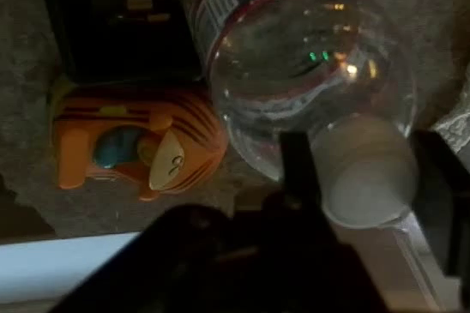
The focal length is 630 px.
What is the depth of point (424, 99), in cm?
49.0
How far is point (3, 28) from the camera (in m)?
0.387
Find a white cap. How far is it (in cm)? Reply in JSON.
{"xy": [370, 184], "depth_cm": 16.0}
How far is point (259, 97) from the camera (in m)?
0.192
